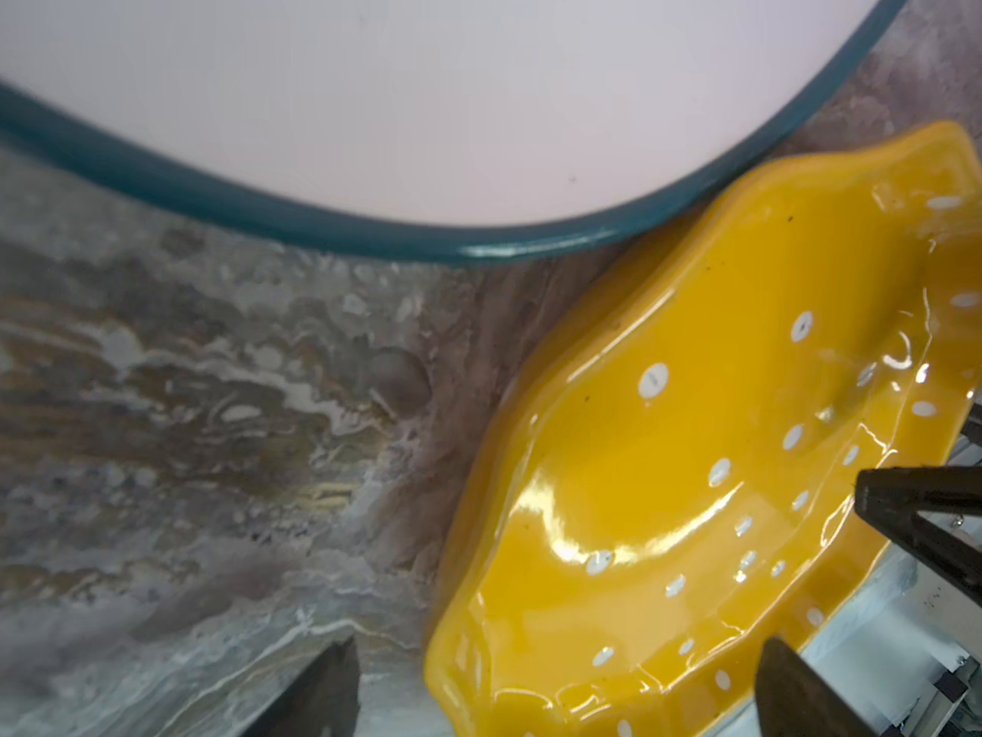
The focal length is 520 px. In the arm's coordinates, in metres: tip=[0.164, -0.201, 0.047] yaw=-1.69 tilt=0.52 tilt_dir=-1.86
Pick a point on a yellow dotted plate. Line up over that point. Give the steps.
Yellow dotted plate: pixel (774, 355)
Where the gripper would land: (496, 552)
Gap right in the picture ≈ 0.079 m
Gap up in the picture ≈ 0.028 m
Picture right, in the arm's axes = (cos(yaw), sin(yaw)) = (cos(-1.69), sin(-1.69)) = (-0.119, -0.993)
Picture up, in the arm's axes = (-sin(yaw), cos(yaw)) = (0.993, -0.119)
Move = gap right × picture right + gap up × picture up = 0.079 × (-0.119, -0.993) + 0.028 × (0.993, -0.119) = (0.018, -0.082) m
New position = tip + move = (0.164, -0.201) + (0.018, -0.082) = (0.182, -0.283) m
Distance to move = √(0.018² + (-0.082)²) = 0.084 m
Lined up already (within 0.02 m)? 0.084 ≥ 0.02, so no
